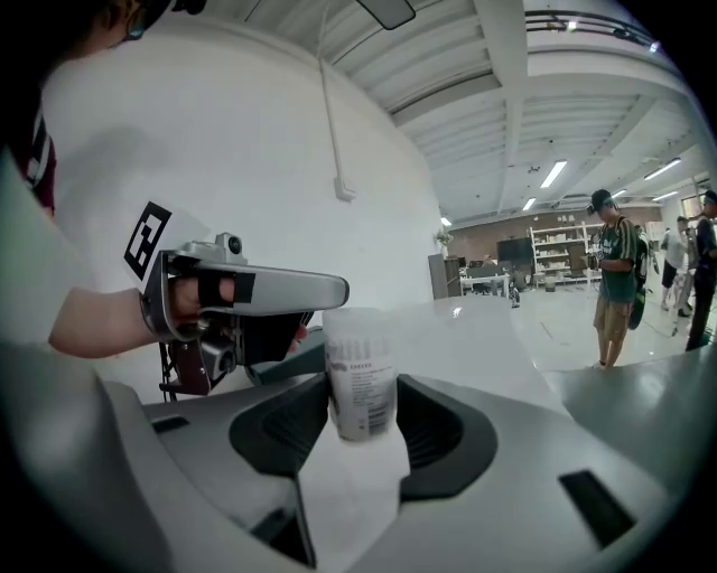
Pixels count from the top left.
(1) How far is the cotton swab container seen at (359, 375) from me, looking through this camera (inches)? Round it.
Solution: About 4 in from the camera.
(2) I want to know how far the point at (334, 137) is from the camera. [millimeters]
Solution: 634 mm or so.
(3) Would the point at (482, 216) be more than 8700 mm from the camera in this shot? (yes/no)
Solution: No.
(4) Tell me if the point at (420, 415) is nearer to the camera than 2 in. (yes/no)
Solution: No.
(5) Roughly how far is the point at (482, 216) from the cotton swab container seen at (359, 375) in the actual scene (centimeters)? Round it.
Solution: About 581 cm, straight-line.
